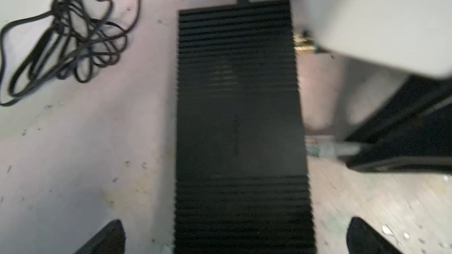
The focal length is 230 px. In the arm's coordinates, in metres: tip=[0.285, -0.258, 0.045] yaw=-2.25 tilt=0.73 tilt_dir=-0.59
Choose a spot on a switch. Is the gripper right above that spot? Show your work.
Switch: at (241, 121)
Where the gripper would land: (233, 222)
Error right in the image ≈ 0.003 m
Error up in the image ≈ 0.044 m
Image right, in the arm's axes = (cos(yaw), sin(yaw)) = (cos(-2.25), sin(-2.25)) = (-0.628, -0.778)
Image up, in the arm's axes = (-sin(yaw), cos(yaw)) = (0.778, -0.628)
Move = error right × image right + error up × image up = 0.003 × (-0.628, -0.778) + 0.044 × (0.778, -0.628) = (0.032, -0.030) m
New position = tip + move = (0.285, -0.258) + (0.032, -0.030) = (0.317, -0.288) m
Length of the move = √(0.032² + (-0.030)²) = 0.044 m
Lined up (within 0.02 m)? 0.044 ≥ 0.02, so no
